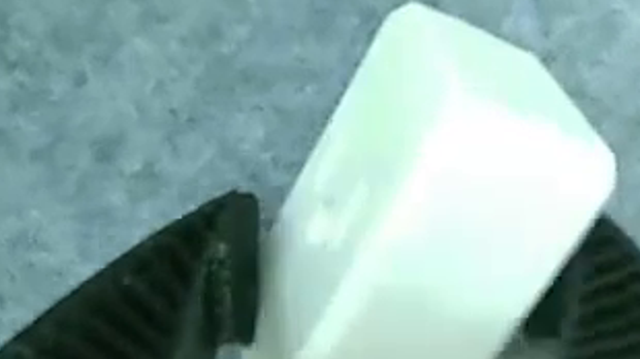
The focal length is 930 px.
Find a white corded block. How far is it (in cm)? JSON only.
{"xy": [455, 178], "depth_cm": 9.2}
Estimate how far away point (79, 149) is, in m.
0.129
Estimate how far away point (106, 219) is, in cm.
13.1
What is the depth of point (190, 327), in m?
0.102
